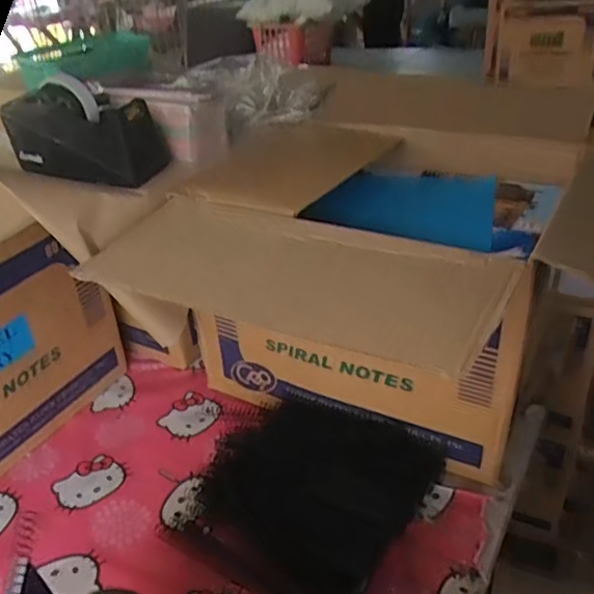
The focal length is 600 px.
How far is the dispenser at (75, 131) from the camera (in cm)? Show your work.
Edge pixels: (0, 113), (169, 148)
Real span ~ 22.0 cm
Span in the image = sqrt((169 - 0)**2 + (148 - 113)**2) = 173 px
Depth = focal length * real span / span in the image = 600 * 22.0 / 173 = 76.3 cm
